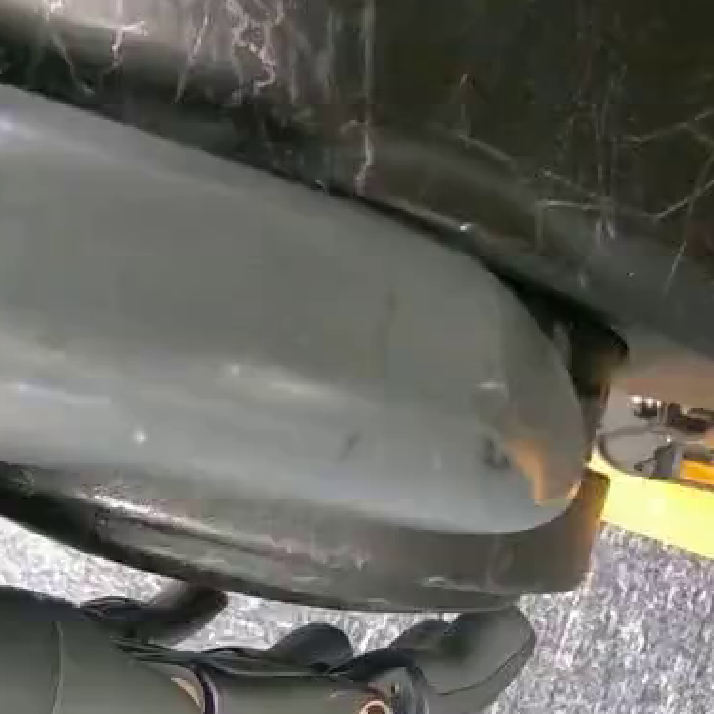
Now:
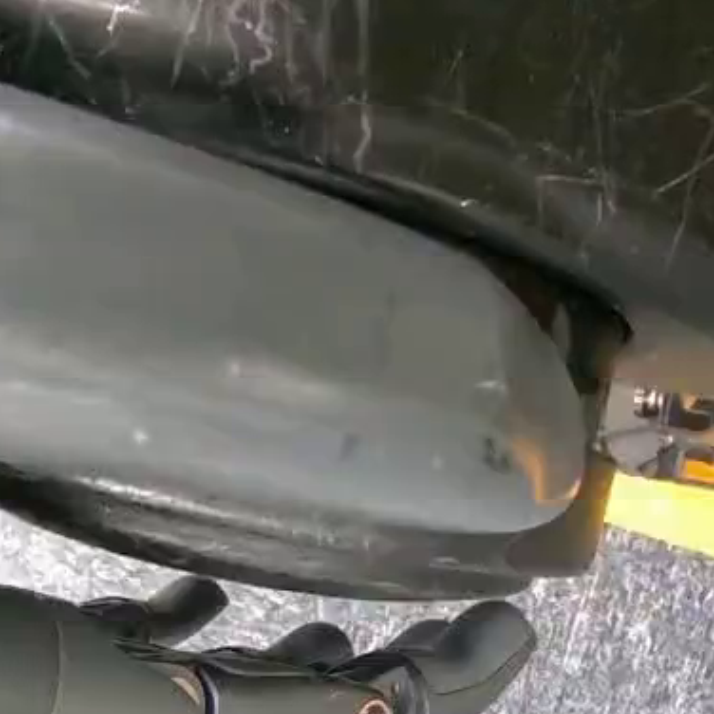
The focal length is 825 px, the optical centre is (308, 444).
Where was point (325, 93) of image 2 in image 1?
[328, 117]
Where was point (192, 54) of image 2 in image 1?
[196, 75]
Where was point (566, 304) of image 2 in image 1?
[564, 323]
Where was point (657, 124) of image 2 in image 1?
[659, 150]
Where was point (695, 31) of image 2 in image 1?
[699, 57]
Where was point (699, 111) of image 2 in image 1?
[700, 136]
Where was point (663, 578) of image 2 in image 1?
[657, 577]
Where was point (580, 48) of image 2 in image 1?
[583, 74]
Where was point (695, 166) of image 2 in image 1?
[696, 191]
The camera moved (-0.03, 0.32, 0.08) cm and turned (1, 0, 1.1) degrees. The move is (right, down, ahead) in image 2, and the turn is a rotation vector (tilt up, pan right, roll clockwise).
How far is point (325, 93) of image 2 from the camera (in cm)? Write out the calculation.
In image 1: (328, 117)
Lens distortion: small
Corrected for the turn = (328, 117) rotated by (-1, 0, -1.1) degrees = (322, 133)
Parallax in y = 133 - 93 = 40 px
Pixels from centre = 133 - 444 = -311 px
Depth = (focal length × move down - pixels from centre × move ahead) / parallax = (825 × 0.32 - (-311) × 0.08) / 40 = (264 - (-24.88)) / 40 = 288.88 / 40 = 7.2 cm
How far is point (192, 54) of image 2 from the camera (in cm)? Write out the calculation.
In image 1: (196, 75)
Lens distortion: small
Corrected for the turn = (196, 75) rotated by (-1, 0, -1.1) degrees = (190, 94)
Parallax in y = 94 - 54 = 40 px
Pixels from centre = 94 - 444 = -350 px
Depth = (focal length × move down - pixels from centre × move ahead) / parallax = (825 × 0.32 - (-350) × 0.08) / 40 = (264 - (-28)) / 40 = 292 / 40 = 7.3 cm
